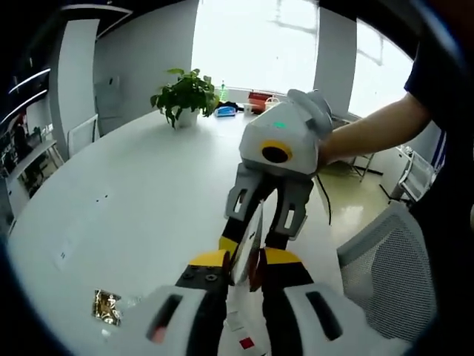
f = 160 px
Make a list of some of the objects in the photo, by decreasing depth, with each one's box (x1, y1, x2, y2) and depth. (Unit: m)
1. green plastic bottle: [219, 80, 228, 102]; 1.441 m
2. white cup: [244, 103, 253, 115]; 1.156 m
3. blue packet: [215, 106, 236, 117]; 1.057 m
4. green potted plant: [150, 68, 218, 128]; 0.666 m

